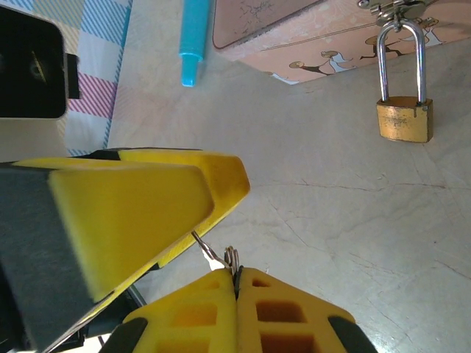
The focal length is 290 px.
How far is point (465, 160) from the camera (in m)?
0.166
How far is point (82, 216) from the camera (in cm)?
7.0
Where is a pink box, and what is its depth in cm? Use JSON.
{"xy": [302, 40], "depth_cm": 18.3}
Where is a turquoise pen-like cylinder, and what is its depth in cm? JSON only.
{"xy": [192, 37], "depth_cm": 36.0}
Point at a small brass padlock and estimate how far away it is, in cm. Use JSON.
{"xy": [405, 117], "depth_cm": 17.2}
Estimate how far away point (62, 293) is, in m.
0.076
